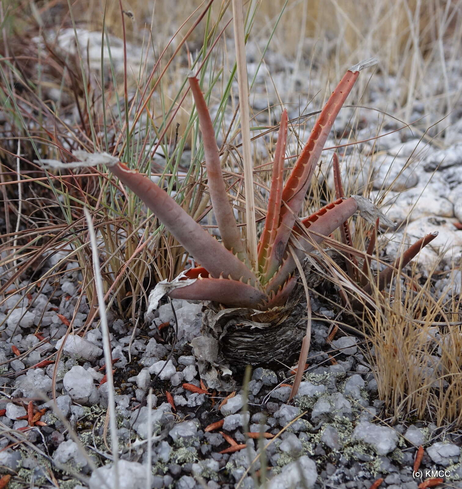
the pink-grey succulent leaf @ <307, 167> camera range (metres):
0.447
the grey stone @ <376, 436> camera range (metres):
0.435
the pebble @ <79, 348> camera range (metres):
0.499
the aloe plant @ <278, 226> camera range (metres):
0.454
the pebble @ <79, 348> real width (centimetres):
1.6
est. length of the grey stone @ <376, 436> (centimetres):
2.9
